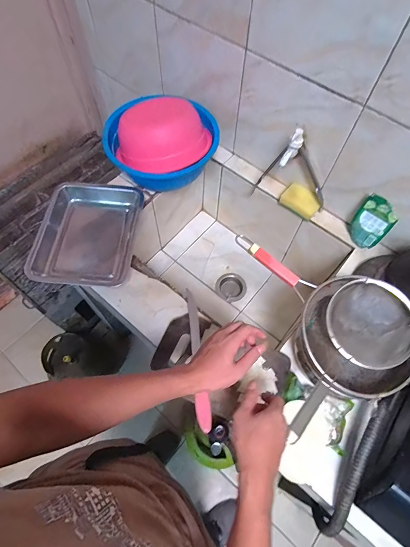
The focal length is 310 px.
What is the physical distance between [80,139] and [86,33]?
0.406m

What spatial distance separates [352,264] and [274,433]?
535mm

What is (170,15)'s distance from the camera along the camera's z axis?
78.5 cm

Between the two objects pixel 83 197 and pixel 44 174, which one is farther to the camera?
pixel 44 174

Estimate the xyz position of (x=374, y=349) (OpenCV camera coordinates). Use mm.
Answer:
(321, 144, 587)

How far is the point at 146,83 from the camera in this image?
1.077 m

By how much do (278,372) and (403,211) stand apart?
47.9cm

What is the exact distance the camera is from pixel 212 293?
1065 mm

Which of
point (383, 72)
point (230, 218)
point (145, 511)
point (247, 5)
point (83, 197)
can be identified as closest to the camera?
point (145, 511)

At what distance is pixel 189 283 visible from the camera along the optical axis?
1079 millimetres

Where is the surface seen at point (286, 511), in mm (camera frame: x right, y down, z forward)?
(316, 926, 1202)

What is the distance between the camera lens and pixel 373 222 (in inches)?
30.61

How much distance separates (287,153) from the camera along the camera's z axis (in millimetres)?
753

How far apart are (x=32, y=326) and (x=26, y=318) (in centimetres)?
5.5

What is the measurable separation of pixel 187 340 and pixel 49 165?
42.94 inches

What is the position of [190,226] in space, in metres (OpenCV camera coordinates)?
(-0.055, -0.180, 1.179)

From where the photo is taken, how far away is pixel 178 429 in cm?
130.6

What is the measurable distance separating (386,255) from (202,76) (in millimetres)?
696

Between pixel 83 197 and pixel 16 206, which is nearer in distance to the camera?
pixel 83 197

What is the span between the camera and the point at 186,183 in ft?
2.808

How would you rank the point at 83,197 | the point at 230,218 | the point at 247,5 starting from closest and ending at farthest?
the point at 247,5 → the point at 83,197 → the point at 230,218

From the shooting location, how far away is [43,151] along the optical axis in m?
1.291

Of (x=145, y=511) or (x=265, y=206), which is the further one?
(x=265, y=206)
